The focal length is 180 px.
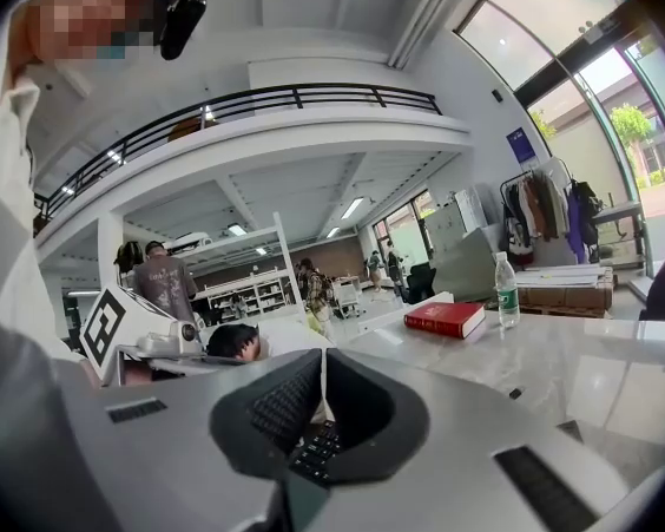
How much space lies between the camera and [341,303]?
4411mm

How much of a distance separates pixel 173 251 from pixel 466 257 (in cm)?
394.6

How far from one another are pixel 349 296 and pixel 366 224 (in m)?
2.02

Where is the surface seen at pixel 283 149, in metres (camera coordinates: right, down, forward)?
(-0.501, -1.220, 1.624)

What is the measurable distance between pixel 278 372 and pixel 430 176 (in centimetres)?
437.7

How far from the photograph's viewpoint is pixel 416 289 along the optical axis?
273.7 cm

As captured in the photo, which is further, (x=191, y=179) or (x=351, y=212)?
(x=351, y=212)

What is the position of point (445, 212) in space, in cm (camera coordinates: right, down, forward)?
(207.8, -96.6, 293.6)

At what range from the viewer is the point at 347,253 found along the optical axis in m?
5.18

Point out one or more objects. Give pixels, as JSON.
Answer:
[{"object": "keys", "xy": [316, 448]}]

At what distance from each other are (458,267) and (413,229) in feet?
6.58

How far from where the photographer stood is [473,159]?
231.3cm

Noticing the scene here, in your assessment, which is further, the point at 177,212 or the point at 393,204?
the point at 393,204

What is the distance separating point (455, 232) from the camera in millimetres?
2821

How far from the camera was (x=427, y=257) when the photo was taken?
14.604 ft

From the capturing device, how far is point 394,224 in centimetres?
464.7

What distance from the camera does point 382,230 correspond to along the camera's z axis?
4679 millimetres

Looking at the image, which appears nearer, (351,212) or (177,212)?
(177,212)
